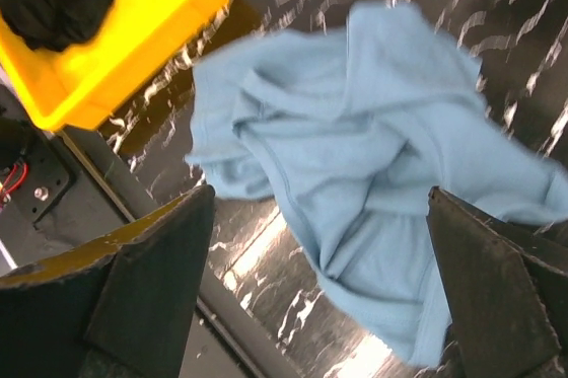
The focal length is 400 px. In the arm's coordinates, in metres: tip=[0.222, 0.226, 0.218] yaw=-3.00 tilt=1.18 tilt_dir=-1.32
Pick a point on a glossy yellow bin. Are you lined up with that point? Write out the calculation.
Glossy yellow bin: at (91, 82)
Going straight down, the gripper lands at: (384, 235)
Error right in the picture: about -0.271 m
Error up in the picture: about 0.150 m
Picture right, in the arm's axes = (cos(yaw), sin(yaw)) = (cos(-3.00), sin(-3.00)) = (-0.990, -0.141)
Picture up, in the arm's axes = (-sin(yaw), cos(yaw)) = (0.141, -0.990)
Move = error right * picture right + error up * picture up = -0.271 * (-0.990, -0.141) + 0.150 * (0.141, -0.990) = (0.289, -0.110) m
Target = tip + move = (0.222, 0.226) + (0.289, -0.110) = (0.511, 0.116) m
Length of the move = sqrt(0.289^2 + (-0.110)^2) = 0.309 m
Lined up (within 0.02 m)? 0.309 >= 0.02, so no
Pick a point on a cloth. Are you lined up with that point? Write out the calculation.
Cloth: at (344, 123)
Going straight down, the gripper lands at: (384, 235)
Error right in the picture: about -0.025 m
Error up in the picture: about 0.089 m
Picture right, in the arm's axes = (cos(yaw), sin(yaw)) = (cos(-3.00), sin(-3.00)) = (-0.990, -0.141)
Picture up, in the arm's axes = (-sin(yaw), cos(yaw)) = (0.141, -0.990)
Move = error right * picture right + error up * picture up = -0.025 * (-0.990, -0.141) + 0.089 * (0.141, -0.990) = (0.037, -0.085) m
Target = tip + move = (0.222, 0.226) + (0.037, -0.085) = (0.259, 0.141) m
Length of the move = sqrt(0.037^2 + (-0.085)^2) = 0.093 m
Lined up (within 0.02 m)? 0.093 >= 0.02, so no
